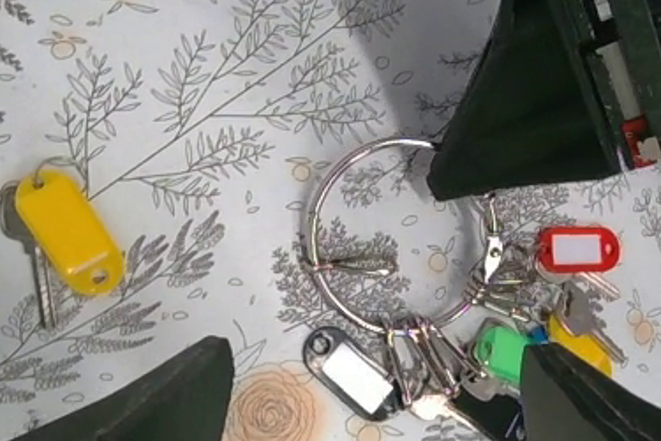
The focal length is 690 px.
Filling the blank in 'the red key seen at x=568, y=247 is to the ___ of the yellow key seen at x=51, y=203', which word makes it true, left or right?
right
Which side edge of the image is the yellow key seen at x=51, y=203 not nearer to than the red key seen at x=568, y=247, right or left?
right
